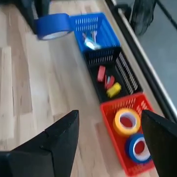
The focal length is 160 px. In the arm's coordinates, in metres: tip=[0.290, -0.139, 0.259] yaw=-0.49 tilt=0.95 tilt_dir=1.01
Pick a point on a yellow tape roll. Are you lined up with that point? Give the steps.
Yellow tape roll: at (126, 120)
Spot straight below the gripper: (89, 167)
Gap right in the image ≈ 0.089 m
Gap up in the image ≈ 0.104 m
Image right, in the arm's axes = (cos(yaw), sin(yaw)) = (cos(-0.49), sin(-0.49)) = (0.882, -0.471)
Image up, in the arm's axes = (-sin(yaw), cos(yaw)) = (0.471, 0.882)
Move = gap right * image right + gap up * image up = 0.089 * (0.882, -0.471) + 0.104 * (0.471, 0.882) = (0.127, 0.050) m
New position = tip + move = (0.290, -0.139) + (0.127, 0.050) = (0.417, -0.089) m
Length of the move = sqrt(0.127^2 + 0.050^2) = 0.136 m
Lined up (within 0.02 m)? 0.136 >= 0.02, so no
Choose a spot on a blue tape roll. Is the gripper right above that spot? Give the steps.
Blue tape roll: at (52, 25)
Spot straight below the gripper: (89, 167)
Gap right in the image ≈ -0.072 m
Gap up in the image ≈ 0.170 m
Image right, in the arm's axes = (cos(yaw), sin(yaw)) = (cos(-0.49), sin(-0.49)) = (0.882, -0.471)
Image up, in the arm's axes = (-sin(yaw), cos(yaw)) = (0.471, 0.882)
Move = gap right * image right + gap up * image up = -0.072 * (0.882, -0.471) + 0.170 * (0.471, 0.882) = (0.017, 0.184) m
New position = tip + move = (0.290, -0.139) + (0.017, 0.184) = (0.307, 0.045) m
Length of the move = sqrt(0.017^2 + 0.184^2) = 0.185 m
Lined up (within 0.02 m)? 0.185 >= 0.02, so no
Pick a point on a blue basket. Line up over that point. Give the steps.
Blue basket: at (94, 32)
Spot straight below the gripper: (89, 167)
Gap right in the image ≈ 0.005 m
Gap up in the image ≈ 0.387 m
Image right, in the arm's axes = (cos(yaw), sin(yaw)) = (cos(-0.49), sin(-0.49)) = (0.882, -0.471)
Image up, in the arm's axes = (-sin(yaw), cos(yaw)) = (0.471, 0.882)
Move = gap right * image right + gap up * image up = 0.005 * (0.882, -0.471) + 0.387 * (0.471, 0.882) = (0.187, 0.339) m
New position = tip + move = (0.290, -0.139) + (0.187, 0.339) = (0.477, 0.200) m
Length of the move = sqrt(0.187^2 + 0.339^2) = 0.387 m
Lined up to begin with (within 0.02 m)? 0.387 >= 0.02, so no
